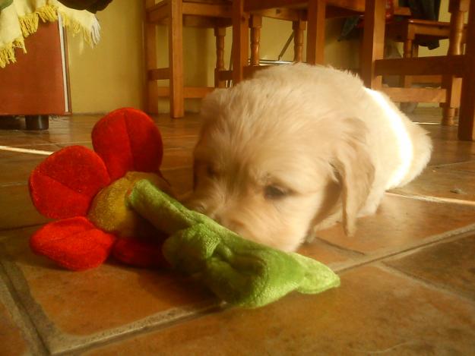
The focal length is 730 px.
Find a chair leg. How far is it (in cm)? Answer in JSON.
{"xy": [451, 80], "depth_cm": 192.8}
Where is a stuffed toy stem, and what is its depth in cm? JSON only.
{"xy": [226, 254], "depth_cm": 54.4}
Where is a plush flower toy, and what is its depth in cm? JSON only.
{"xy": [153, 220], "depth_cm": 60.8}
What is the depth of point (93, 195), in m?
0.623
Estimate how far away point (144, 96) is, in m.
2.290
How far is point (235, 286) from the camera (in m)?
0.519
